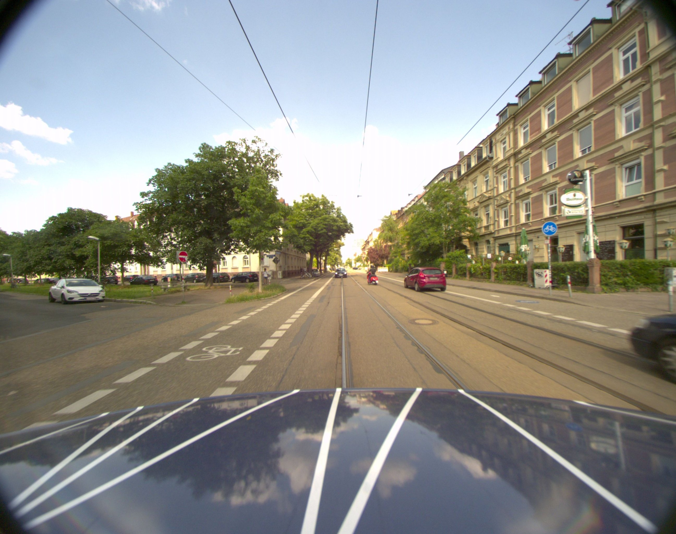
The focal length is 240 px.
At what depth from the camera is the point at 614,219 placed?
14.7 metres

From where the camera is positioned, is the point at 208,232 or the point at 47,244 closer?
the point at 208,232

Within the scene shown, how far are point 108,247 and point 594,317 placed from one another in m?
32.0

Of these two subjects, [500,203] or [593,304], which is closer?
[593,304]

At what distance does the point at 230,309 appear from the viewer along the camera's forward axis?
10824 mm

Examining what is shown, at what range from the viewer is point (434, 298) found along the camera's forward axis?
10964mm

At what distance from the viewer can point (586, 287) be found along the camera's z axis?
35.4 ft

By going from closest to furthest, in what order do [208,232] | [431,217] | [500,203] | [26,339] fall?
1. [26,339]
2. [208,232]
3. [500,203]
4. [431,217]

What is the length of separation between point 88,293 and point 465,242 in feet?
119

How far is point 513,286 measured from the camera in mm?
14284

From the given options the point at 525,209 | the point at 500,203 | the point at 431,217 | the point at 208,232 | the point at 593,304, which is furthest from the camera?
the point at 431,217

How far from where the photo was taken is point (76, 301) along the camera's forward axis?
13404 millimetres

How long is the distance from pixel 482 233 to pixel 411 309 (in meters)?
25.2

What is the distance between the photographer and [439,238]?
2579cm

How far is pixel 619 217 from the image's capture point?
14.5m

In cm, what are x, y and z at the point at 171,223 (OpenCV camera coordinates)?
(-1371, -376, 1940)

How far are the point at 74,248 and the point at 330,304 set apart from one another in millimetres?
31689

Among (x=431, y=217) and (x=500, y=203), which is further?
(x=431, y=217)

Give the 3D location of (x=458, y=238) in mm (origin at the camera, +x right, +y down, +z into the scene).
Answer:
(13890, -3645, 27754)

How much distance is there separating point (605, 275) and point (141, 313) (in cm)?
2045

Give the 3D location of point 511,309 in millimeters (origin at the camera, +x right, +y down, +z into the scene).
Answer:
(5791, 1351, 7996)

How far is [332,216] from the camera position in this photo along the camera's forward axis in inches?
1234

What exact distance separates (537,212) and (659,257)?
9056 millimetres
